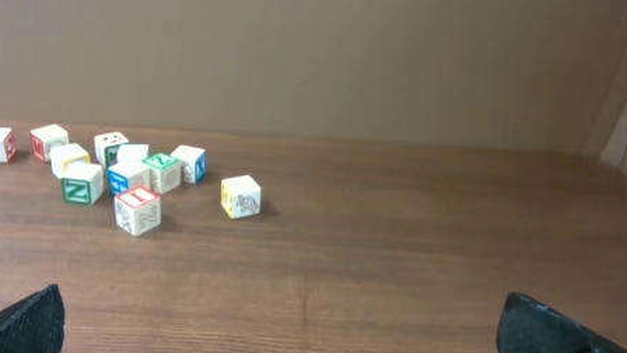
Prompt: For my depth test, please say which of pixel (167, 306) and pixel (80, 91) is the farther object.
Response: Pixel (80, 91)

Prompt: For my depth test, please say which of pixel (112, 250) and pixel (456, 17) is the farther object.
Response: Pixel (456, 17)

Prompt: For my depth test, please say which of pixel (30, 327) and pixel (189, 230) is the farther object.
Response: Pixel (189, 230)

